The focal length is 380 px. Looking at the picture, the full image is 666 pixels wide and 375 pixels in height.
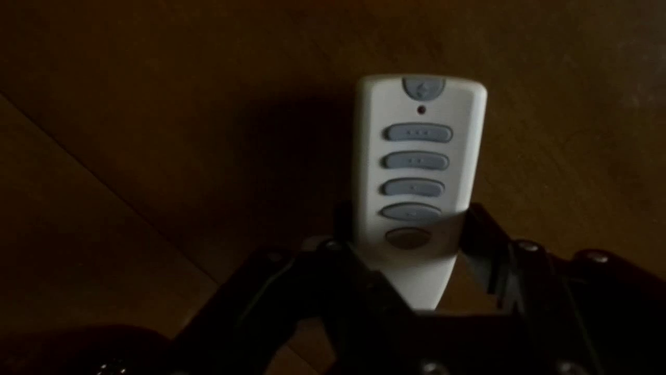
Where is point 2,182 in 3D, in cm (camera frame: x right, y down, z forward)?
(-17.9, -0.4, 20.5)

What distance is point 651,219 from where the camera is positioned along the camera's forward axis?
19.8 centimetres

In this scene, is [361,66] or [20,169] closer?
[361,66]

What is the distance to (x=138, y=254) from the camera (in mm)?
221

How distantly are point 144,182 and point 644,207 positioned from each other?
10.23 inches

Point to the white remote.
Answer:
[419, 175]

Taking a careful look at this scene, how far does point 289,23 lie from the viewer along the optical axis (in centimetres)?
16.8

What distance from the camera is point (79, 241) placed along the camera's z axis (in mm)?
219

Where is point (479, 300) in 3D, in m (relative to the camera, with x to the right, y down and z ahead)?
(0.085, 0.066, 0.225)

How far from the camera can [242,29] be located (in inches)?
6.67

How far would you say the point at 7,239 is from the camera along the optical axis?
0.721 ft

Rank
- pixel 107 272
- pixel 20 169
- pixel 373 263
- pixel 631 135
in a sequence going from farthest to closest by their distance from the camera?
pixel 107 272, pixel 20 169, pixel 631 135, pixel 373 263

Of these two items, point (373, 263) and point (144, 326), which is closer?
point (373, 263)

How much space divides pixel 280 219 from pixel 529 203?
0.131 metres

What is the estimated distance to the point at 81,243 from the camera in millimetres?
219

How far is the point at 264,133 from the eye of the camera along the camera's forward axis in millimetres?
188

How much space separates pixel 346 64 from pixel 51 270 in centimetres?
21.0

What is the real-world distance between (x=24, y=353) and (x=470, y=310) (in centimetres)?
29.0
